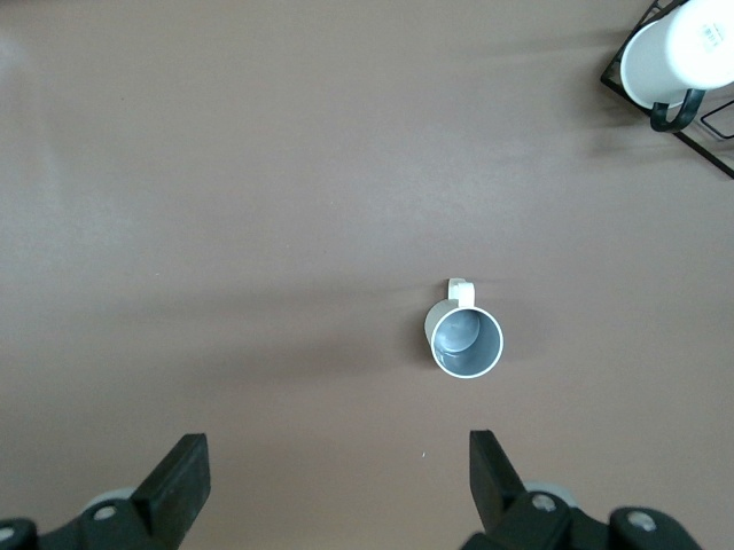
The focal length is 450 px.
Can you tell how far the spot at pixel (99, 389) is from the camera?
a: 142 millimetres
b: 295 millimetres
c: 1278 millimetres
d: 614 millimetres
d: 614 millimetres
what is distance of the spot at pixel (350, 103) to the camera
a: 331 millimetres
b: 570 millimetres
b: 570 millimetres
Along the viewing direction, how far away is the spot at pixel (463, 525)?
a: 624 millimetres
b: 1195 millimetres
a: 624 millimetres
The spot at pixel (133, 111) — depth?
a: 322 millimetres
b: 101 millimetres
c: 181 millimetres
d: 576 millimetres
d: 576 millimetres
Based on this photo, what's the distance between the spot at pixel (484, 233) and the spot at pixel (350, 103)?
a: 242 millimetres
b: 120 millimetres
a: 242 millimetres
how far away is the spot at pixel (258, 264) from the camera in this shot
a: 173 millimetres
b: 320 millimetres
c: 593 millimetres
c: 593 millimetres
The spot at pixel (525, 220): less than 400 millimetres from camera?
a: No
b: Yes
a: No
